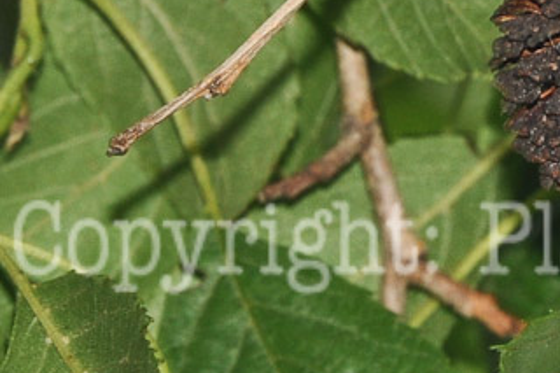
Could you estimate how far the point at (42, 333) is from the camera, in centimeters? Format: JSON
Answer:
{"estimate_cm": 18.7}
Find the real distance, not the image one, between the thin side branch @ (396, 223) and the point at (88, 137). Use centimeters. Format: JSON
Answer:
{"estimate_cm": 2.9}
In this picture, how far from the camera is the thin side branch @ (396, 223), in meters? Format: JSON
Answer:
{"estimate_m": 0.221}
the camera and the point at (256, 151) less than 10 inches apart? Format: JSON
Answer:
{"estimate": true}
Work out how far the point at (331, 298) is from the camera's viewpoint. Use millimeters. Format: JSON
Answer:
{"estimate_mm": 211}
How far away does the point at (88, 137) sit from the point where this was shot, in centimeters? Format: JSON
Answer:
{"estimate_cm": 21.9}
